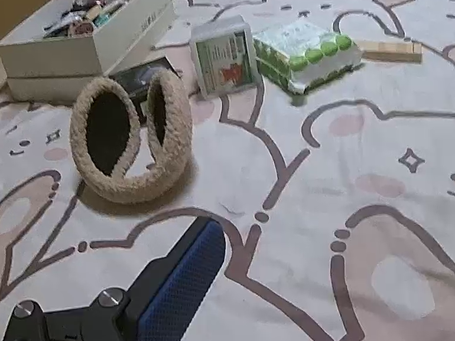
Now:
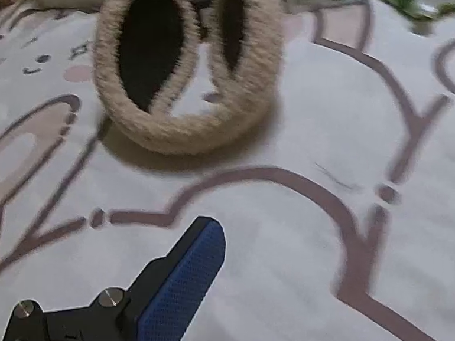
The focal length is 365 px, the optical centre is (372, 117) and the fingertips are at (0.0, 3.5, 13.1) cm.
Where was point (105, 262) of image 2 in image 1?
[91, 273]
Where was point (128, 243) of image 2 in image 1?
[105, 259]
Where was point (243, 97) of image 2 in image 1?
[167, 163]
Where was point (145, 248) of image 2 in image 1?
[117, 262]
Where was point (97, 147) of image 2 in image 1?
[77, 203]
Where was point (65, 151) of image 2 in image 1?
[54, 208]
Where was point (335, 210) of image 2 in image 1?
[229, 229]
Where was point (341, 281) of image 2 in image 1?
[232, 269]
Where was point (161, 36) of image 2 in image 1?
[114, 125]
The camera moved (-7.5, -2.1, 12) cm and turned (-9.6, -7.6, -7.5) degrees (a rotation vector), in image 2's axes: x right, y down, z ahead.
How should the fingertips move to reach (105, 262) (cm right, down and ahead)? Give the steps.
In image 1: (91, 273)
Lens distortion: too large to triangulate
Estimated depth: about 16.3 cm
Right of the camera: about -16.2 cm
Down from the camera: about 8.8 cm
Offset = (right, down, depth) - fingertips = (-16.2, 8.8, 16.3) - (0.0, 3.5, 13.1) = (-16.2, 5.3, 3.2) cm
Would the fingertips close on that exact spot? no
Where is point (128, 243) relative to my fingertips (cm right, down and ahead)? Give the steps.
In image 1: (105, 259)
Lens distortion: too large to triangulate
Estimated depth: about 17.5 cm
Right of the camera: about -14.8 cm
Down from the camera: about 7.7 cm
Offset = (right, down, depth) - fingertips = (-14.8, 7.7, 17.5) - (0.0, 3.5, 13.1) = (-14.8, 4.2, 4.4) cm
Would the fingertips close on that exact spot? no
